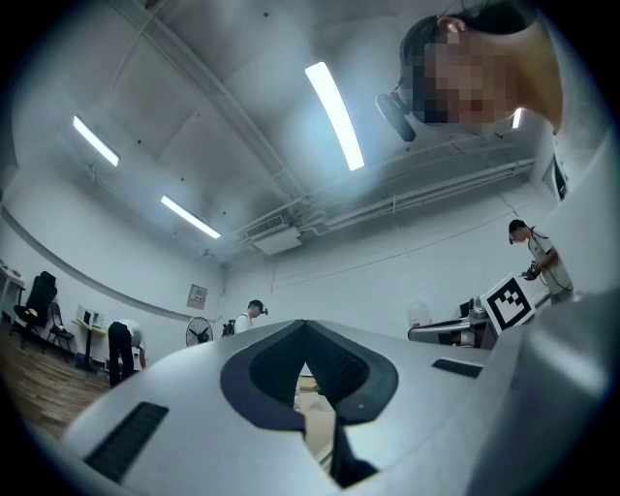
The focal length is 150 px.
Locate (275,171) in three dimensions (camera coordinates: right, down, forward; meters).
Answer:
(-0.558, -1.311, 2.319)

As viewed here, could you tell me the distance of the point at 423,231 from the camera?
84.39 inches

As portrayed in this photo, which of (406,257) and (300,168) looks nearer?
(406,257)

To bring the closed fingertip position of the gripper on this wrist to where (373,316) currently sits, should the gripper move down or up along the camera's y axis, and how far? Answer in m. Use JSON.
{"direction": "down", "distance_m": 0.969}

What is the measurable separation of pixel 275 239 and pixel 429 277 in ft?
8.942

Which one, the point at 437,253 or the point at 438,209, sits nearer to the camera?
the point at 437,253

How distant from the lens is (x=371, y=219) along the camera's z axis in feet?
9.014

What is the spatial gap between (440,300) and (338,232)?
214.0 cm

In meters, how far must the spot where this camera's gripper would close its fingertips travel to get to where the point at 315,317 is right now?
2.495

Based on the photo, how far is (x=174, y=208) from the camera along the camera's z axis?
1.839m

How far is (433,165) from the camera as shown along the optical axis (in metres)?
2.164

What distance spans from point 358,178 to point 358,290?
80.05 inches

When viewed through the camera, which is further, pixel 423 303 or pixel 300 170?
pixel 300 170

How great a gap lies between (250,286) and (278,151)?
2955 mm

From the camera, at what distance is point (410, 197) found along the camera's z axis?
2.009m

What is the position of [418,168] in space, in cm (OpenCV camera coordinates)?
(210.4, -151.4, 216.6)

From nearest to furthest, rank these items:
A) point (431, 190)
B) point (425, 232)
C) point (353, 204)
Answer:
point (431, 190) → point (425, 232) → point (353, 204)

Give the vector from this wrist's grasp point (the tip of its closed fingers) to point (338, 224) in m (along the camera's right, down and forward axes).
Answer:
(0.513, -0.454, 2.323)

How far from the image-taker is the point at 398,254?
2.193 meters

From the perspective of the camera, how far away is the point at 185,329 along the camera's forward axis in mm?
2519

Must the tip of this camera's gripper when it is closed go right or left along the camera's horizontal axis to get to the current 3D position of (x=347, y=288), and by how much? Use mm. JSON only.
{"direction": "right", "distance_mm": 647}

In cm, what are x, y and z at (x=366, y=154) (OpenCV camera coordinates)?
(106.4, -169.4, 227.6)

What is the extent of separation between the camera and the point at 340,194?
278.7cm

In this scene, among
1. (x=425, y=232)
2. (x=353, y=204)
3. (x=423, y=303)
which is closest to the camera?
(x=423, y=303)

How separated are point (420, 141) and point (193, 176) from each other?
166.52 inches

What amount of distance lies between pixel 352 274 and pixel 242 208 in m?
2.504

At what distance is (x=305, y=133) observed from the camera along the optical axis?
1841 millimetres
